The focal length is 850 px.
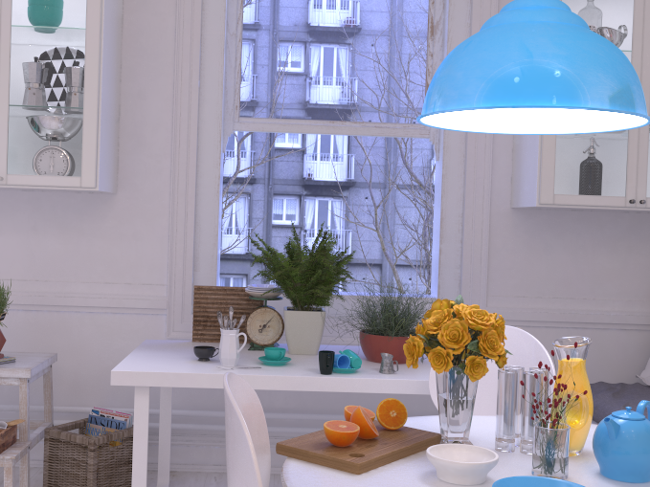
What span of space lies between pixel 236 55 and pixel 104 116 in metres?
0.77

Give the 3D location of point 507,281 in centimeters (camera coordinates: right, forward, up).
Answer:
(84, 392, -18)

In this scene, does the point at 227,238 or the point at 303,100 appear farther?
the point at 227,238

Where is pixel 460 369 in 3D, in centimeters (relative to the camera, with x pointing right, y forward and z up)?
(31, 198, -29)

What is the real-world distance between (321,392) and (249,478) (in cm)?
245

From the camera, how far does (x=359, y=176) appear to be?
7222 mm

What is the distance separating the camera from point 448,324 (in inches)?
76.8

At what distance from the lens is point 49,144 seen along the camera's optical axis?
3.40m

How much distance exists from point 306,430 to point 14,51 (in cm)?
204

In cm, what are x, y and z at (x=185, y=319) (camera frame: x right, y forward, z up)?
(-64, 385, -34)

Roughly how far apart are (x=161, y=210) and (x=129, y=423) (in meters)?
0.96

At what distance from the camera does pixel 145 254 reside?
3.83 m

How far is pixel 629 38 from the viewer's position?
3.52 metres

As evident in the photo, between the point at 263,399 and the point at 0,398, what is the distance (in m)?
1.19

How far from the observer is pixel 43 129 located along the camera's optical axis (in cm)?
340

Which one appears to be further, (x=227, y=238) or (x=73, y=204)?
(x=227, y=238)

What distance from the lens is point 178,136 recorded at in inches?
150

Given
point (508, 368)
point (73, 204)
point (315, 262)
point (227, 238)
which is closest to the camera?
point (508, 368)

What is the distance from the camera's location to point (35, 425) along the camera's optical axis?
360 cm

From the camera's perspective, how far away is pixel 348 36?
4.00 metres

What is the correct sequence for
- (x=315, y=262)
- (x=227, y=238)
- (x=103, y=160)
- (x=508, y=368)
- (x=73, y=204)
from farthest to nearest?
(x=227, y=238) → (x=73, y=204) → (x=103, y=160) → (x=315, y=262) → (x=508, y=368)

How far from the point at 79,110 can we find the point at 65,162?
0.71 feet

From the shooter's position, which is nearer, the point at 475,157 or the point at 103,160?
the point at 103,160
